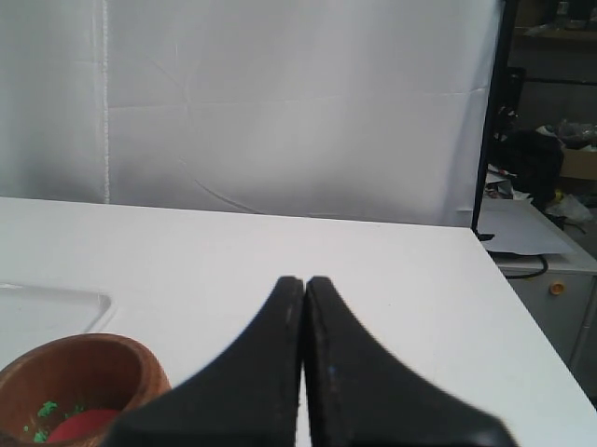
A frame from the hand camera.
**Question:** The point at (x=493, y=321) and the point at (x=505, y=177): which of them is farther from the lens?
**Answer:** the point at (x=505, y=177)

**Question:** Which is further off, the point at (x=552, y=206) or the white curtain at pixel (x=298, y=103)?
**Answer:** the point at (x=552, y=206)

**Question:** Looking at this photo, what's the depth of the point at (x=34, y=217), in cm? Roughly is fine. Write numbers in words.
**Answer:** sixty-nine centimetres

